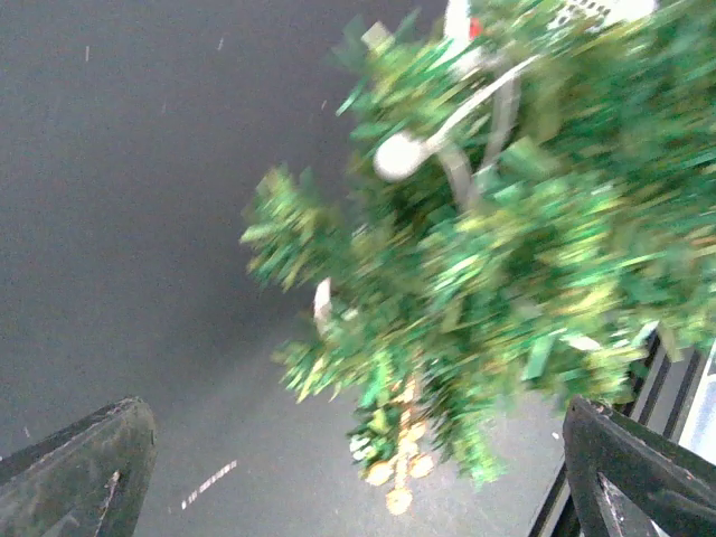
Query: I need to know if the spot at pixel (289, 204) is closer than 6 centimetres to the camera.
Result: Nope.
Query: I need to know if the spot at pixel (615, 503) is closer than 5.1 centimetres to the camera.
Result: Nope.
Query: I need to know if the spot at pixel (214, 310) is closer than 20 centimetres to the camera.
Result: Nope.
Query: I need to know if the spot at pixel (575, 491) is closer than 4 centimetres to the camera.
Result: Nope.
